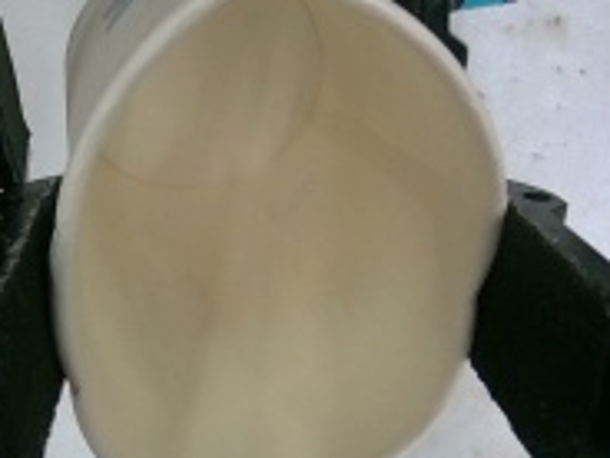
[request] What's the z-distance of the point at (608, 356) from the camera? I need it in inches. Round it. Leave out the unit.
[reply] 3
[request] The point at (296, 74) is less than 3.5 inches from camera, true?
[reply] No.
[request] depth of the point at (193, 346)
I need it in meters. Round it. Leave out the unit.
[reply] 0.12
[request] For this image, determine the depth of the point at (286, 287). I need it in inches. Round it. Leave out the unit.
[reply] 5
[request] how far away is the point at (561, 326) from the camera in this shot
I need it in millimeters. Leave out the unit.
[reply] 88
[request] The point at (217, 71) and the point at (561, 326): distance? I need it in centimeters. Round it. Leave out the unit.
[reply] 9
